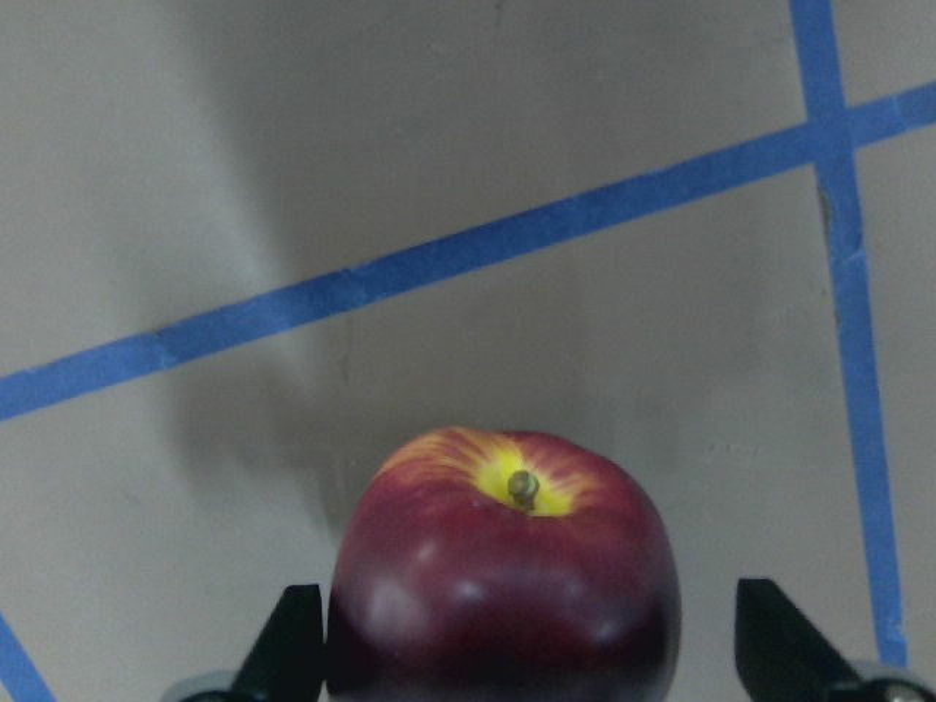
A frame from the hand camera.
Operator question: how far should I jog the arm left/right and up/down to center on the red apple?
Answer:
left by 0.2 inches, up by 0.9 inches
